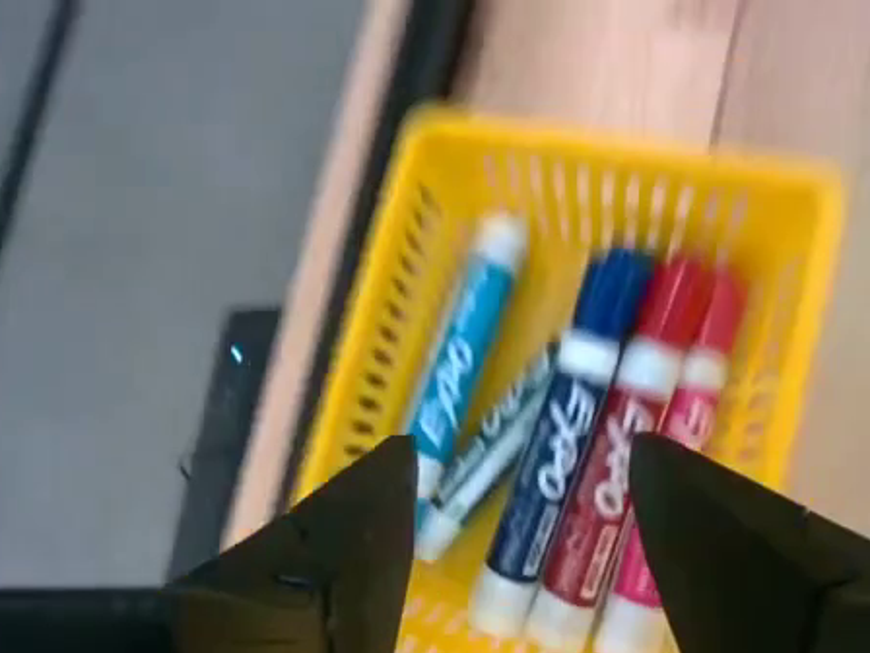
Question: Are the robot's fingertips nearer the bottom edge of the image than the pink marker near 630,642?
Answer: No.

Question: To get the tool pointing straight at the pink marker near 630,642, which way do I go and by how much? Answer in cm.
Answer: For a straight-on approach to the pink marker near 630,642, shift the end effector 3.3 centimetres to the right and 7.8 centimetres down.

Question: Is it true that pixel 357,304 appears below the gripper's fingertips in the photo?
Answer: No.

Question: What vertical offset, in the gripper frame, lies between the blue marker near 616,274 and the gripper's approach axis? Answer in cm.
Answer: According to the wrist camera, the blue marker near 616,274 sits relative to the claw's center line at 1.6 centimetres up.

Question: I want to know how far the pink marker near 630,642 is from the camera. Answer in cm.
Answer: The pink marker near 630,642 has a depth from the camera of 17.3 centimetres.

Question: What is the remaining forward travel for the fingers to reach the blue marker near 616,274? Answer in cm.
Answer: Ignoring sideways offset, the blue marker near 616,274 is ahead of the fingertips along the gripper's axis by 8.0 centimetres.

